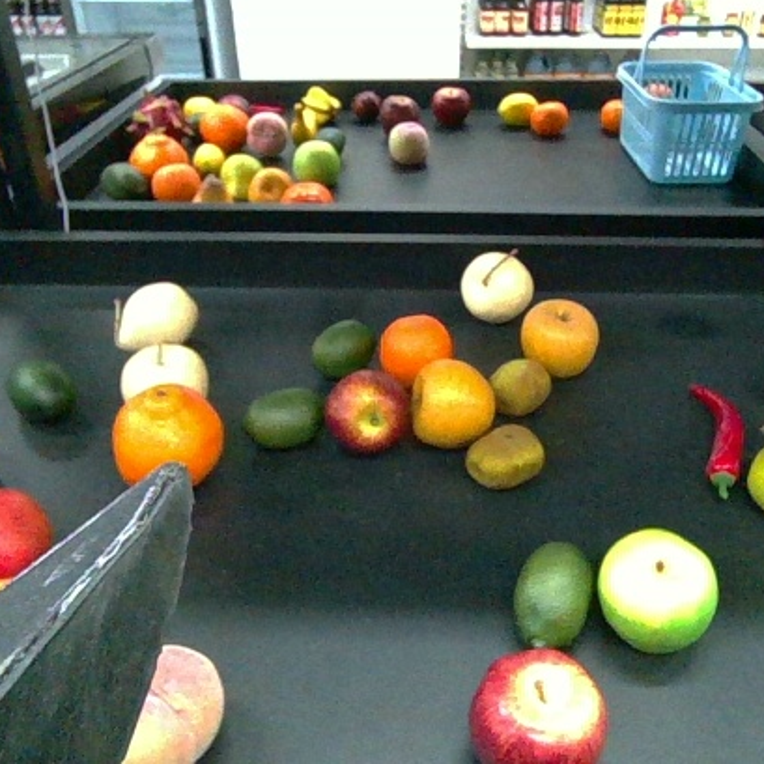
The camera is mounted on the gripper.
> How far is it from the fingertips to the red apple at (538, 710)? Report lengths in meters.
I'd put it at 0.397 meters.
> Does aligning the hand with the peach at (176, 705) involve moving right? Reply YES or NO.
NO
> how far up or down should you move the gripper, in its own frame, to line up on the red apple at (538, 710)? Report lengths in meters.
Move the gripper 0.345 meters down.
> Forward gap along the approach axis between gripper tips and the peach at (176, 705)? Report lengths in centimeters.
Still 19.2 centimeters.
